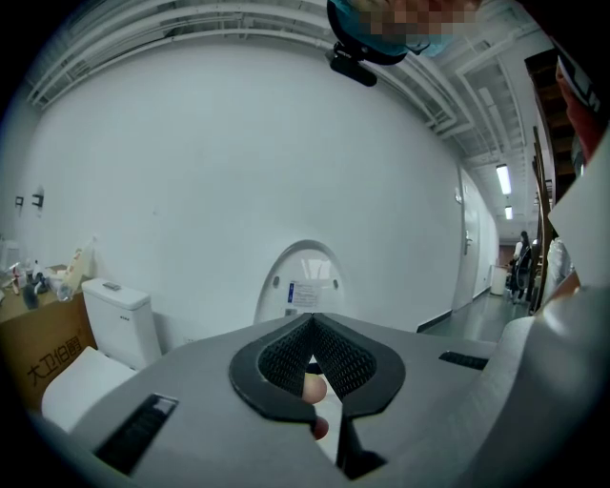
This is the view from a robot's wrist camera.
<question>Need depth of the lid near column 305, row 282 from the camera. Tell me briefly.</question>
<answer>In this image, the depth of the lid near column 305, row 282 is roughly 58.3 centimetres.</answer>
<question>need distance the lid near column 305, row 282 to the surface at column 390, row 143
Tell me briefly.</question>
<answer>The lid near column 305, row 282 and the surface at column 390, row 143 are 109.1 centimetres apart.</answer>
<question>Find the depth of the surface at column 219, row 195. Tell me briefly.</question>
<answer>In camera coordinates, the surface at column 219, row 195 has a depth of 54.0 centimetres.</answer>
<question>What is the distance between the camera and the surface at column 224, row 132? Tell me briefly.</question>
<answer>The z-distance from the camera to the surface at column 224, row 132 is 53.0 centimetres.</answer>
